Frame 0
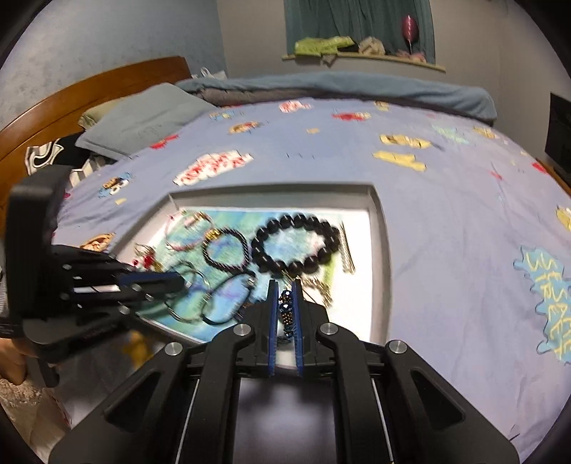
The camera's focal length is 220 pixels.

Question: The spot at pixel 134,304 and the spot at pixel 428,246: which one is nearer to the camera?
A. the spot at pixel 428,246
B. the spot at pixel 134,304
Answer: B

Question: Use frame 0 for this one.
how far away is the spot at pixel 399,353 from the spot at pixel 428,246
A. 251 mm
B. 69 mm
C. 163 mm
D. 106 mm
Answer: C

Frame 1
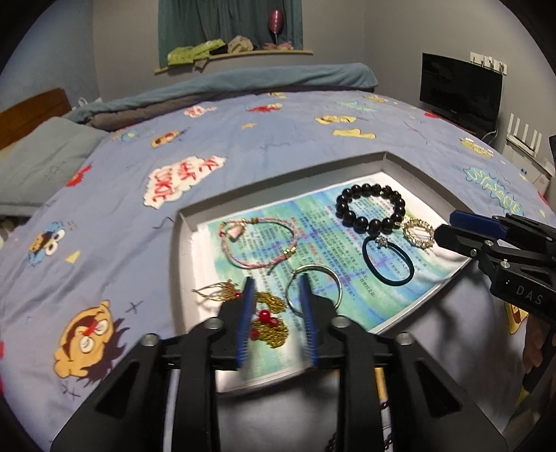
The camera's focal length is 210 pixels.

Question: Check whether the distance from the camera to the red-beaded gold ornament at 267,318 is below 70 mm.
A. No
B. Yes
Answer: A

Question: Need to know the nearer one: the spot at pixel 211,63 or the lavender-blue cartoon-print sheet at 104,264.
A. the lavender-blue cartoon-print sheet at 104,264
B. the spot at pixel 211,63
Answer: A

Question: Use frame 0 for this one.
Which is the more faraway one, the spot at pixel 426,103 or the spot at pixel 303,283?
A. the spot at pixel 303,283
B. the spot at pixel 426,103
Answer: B

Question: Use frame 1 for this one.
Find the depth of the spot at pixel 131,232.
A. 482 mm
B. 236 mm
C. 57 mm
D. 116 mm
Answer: B

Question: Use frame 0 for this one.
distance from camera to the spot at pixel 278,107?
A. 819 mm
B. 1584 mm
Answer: A

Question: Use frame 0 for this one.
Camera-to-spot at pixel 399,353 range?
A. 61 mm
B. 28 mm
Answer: A

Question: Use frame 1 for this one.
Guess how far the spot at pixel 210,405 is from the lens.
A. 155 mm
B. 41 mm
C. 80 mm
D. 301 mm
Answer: B

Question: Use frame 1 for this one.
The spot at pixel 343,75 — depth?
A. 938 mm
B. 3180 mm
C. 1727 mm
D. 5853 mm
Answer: A

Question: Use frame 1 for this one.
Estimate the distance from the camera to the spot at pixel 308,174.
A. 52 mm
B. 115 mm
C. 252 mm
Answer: C

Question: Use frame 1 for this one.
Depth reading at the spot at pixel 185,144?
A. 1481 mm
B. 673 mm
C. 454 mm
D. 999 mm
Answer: C

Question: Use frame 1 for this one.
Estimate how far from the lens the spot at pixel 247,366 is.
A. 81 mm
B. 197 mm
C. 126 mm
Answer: C

